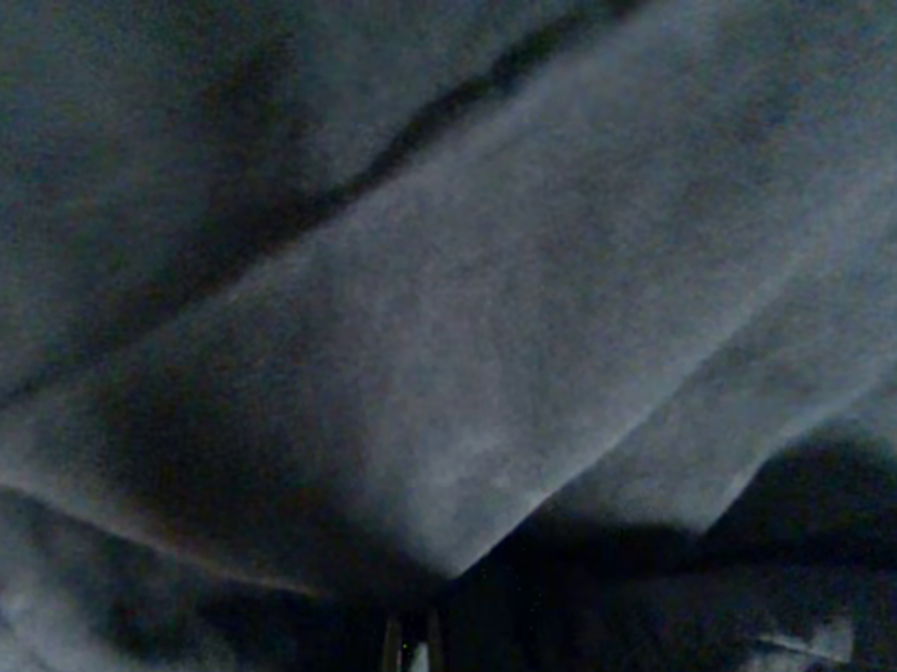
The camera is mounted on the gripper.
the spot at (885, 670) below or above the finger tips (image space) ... below
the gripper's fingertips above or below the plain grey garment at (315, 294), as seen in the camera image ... below
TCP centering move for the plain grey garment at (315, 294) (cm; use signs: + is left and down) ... (+1.3, -4.1)
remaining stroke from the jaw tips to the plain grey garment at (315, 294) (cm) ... 0.8
